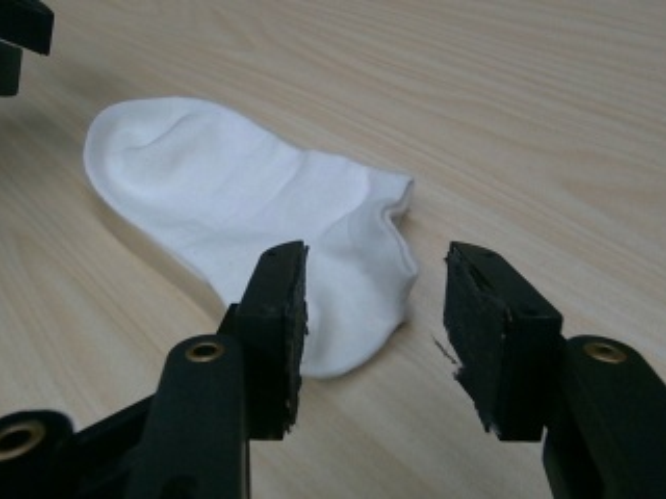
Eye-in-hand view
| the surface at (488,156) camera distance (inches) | 8 |
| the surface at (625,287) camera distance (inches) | 7 |
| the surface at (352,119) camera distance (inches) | 9 |
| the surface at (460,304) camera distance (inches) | 3 |
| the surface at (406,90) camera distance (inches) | 10 |
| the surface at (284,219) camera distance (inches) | 8 |
